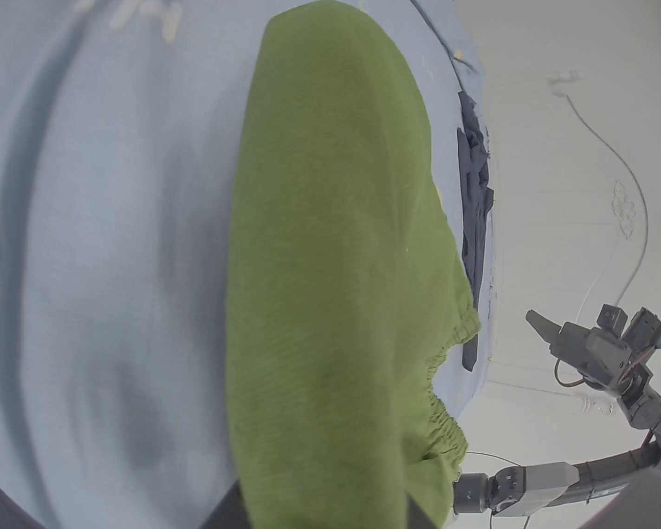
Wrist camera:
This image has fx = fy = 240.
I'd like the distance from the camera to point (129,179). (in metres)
0.063 metres

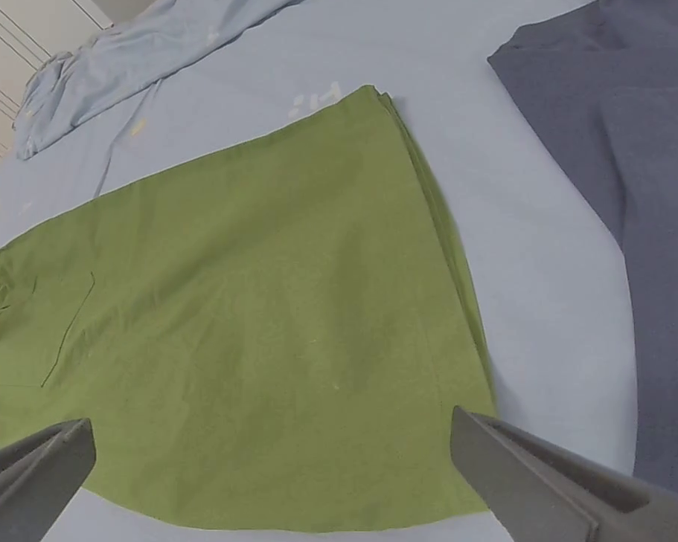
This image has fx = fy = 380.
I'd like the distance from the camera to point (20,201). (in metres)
0.596 metres

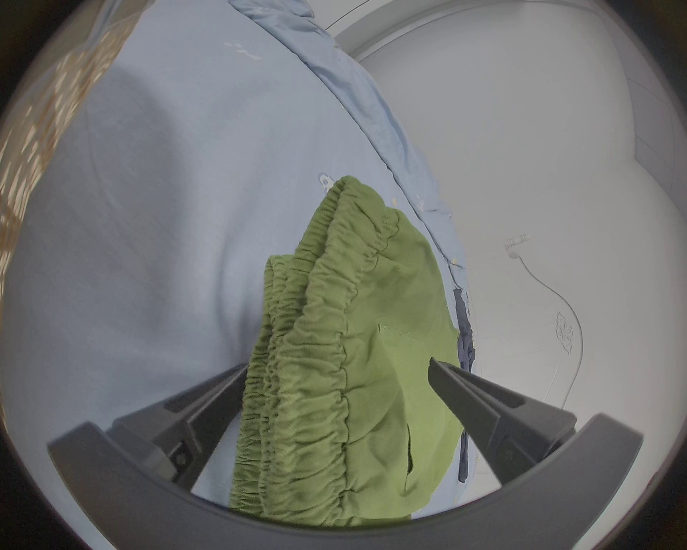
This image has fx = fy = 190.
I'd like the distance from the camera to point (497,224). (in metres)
1.175 metres

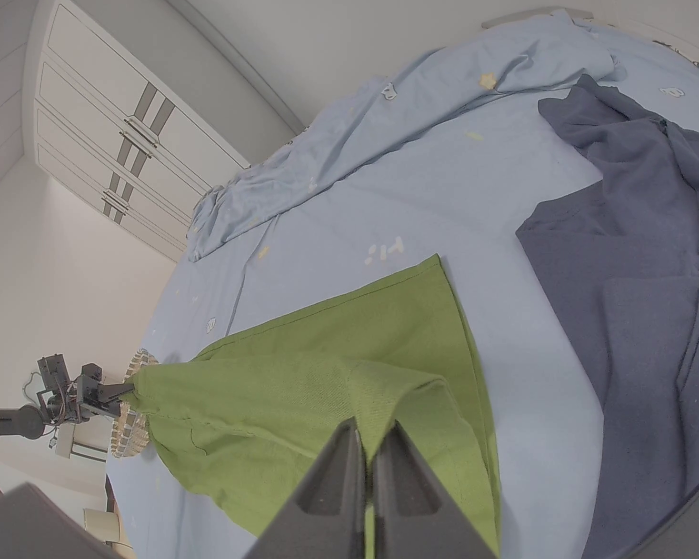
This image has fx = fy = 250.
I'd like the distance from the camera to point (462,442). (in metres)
0.134 metres

